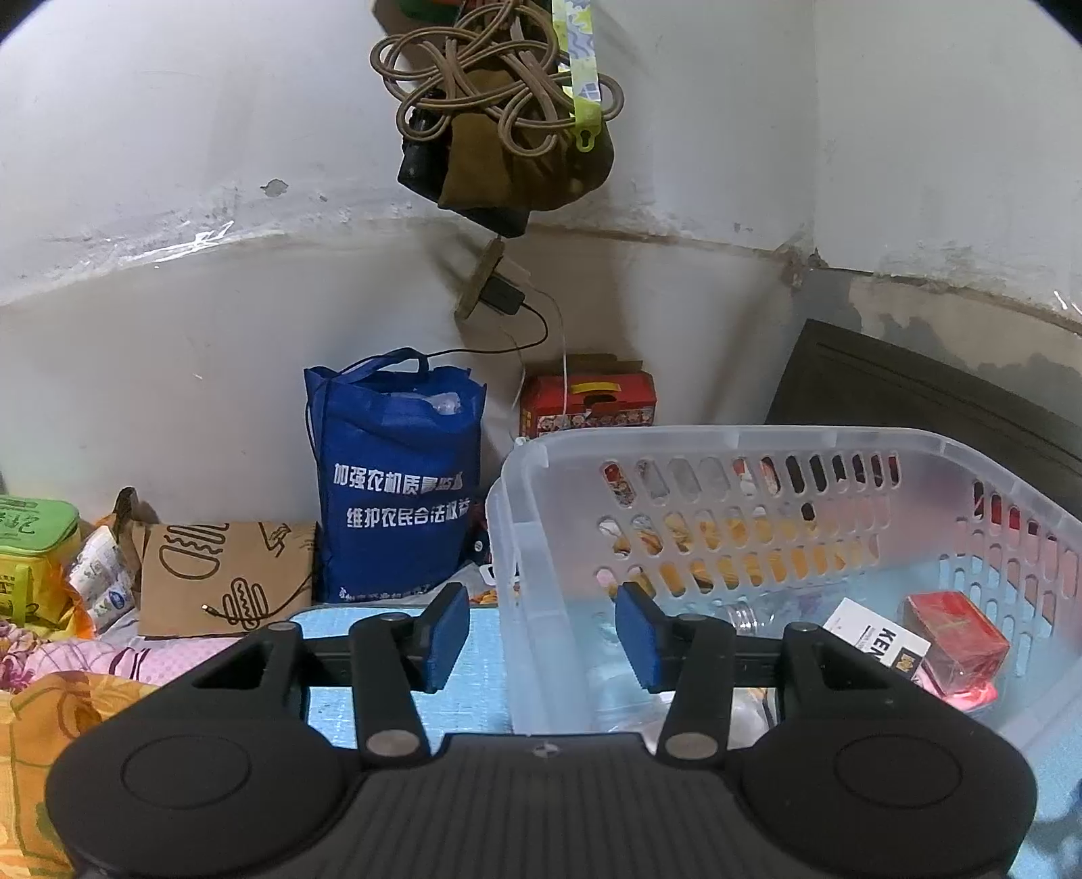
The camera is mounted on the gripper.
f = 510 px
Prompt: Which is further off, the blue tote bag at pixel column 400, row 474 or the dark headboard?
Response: dark headboard

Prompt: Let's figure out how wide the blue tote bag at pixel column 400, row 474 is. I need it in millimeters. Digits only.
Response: 240

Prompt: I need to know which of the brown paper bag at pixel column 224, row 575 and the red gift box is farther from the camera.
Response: red gift box

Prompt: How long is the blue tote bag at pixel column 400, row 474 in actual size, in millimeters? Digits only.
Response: 372

